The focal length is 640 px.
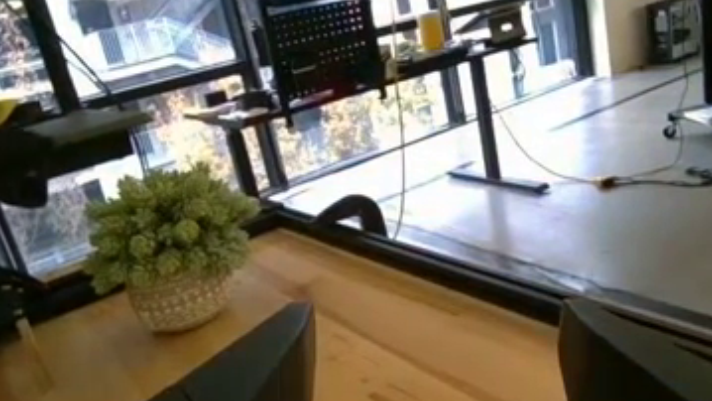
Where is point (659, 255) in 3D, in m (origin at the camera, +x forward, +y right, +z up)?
(2.198, 1.063, -0.191)

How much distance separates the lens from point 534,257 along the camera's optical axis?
2.36 metres

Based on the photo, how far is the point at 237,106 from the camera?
272.1cm

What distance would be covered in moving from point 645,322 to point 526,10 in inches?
179.58

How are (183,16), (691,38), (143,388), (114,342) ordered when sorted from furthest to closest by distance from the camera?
(691,38) > (183,16) > (114,342) > (143,388)

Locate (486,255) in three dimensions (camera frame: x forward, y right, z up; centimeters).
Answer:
(244.8, 50.4, -21.0)

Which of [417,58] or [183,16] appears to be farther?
[183,16]

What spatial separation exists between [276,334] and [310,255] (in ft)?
2.01

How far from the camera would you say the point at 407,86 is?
3.84m

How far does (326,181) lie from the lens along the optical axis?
11.726 feet

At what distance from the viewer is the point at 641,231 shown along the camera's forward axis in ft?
7.86

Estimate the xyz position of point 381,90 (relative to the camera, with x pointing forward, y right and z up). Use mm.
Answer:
(2522, 104, 427)

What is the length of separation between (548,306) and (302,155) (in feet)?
10.03

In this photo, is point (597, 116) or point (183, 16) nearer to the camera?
point (183, 16)

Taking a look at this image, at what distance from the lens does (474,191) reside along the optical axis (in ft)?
10.42

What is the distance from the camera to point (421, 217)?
2.97m

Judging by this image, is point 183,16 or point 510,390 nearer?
point 510,390

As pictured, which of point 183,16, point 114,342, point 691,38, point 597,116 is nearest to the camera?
point 114,342

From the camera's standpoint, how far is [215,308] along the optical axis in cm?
59.1

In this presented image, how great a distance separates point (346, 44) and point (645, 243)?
1.32 m

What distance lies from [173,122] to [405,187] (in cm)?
121.6

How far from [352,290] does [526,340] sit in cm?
18.7

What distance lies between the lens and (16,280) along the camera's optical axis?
68.4 cm
